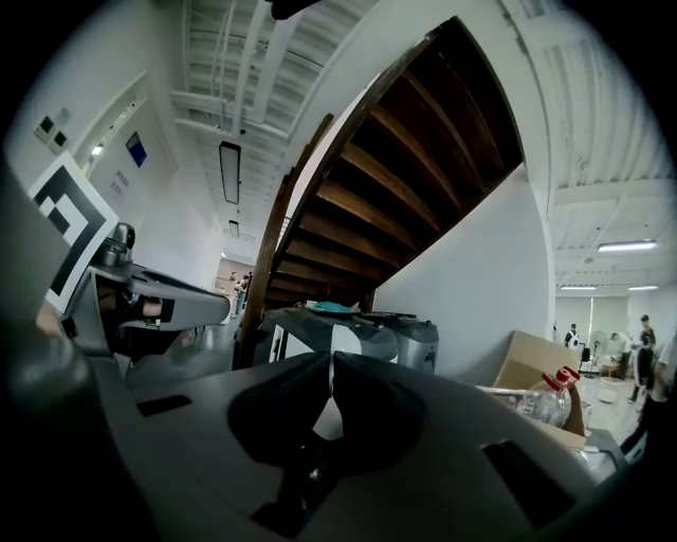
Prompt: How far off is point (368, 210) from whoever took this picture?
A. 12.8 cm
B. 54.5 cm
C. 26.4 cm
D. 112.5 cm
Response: D.

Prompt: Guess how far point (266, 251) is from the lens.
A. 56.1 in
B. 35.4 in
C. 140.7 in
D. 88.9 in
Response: A.

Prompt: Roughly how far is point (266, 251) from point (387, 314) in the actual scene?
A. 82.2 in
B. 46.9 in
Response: B.

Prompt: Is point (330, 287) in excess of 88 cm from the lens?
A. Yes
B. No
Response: A.

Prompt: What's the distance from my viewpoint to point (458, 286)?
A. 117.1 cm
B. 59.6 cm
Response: A.

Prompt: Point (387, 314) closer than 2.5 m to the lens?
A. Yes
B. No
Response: A.

